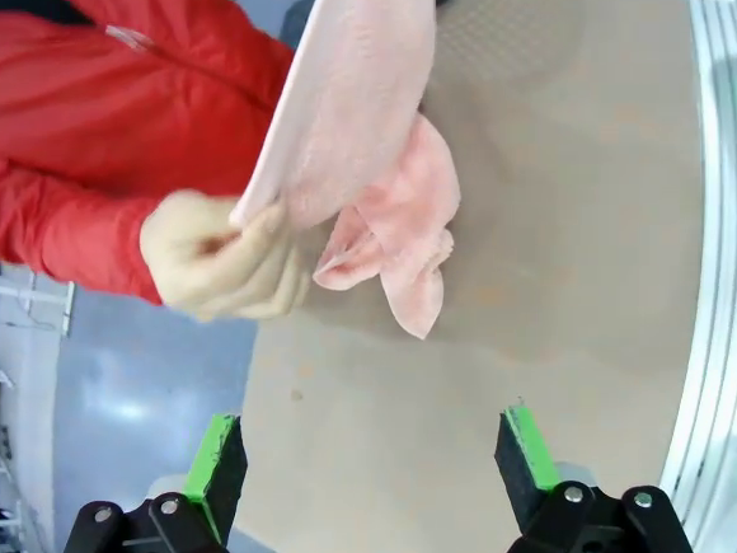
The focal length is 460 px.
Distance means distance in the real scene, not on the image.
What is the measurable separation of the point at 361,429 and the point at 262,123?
47.7 centimetres

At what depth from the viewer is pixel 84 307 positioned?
8.652ft

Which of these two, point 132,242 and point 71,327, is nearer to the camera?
point 132,242

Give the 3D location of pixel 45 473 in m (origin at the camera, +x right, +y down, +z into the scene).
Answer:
(-2.560, 1.520, 2.756)

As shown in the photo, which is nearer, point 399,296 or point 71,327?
point 399,296

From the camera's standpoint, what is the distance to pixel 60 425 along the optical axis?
8.703ft

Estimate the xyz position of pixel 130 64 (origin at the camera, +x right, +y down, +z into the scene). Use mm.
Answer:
(-299, -269, 484)

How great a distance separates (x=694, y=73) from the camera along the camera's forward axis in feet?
1.504

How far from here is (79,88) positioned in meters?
0.440

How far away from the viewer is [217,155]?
633mm

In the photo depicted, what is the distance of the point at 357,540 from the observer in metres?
0.570

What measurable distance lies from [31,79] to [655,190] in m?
0.739

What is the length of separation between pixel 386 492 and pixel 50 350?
3322mm

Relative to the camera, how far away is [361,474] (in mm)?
586

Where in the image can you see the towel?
(350, 107)

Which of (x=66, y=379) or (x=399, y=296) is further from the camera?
(x=66, y=379)

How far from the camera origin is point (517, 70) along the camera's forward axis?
58.3 cm

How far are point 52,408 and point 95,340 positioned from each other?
88.8 cm
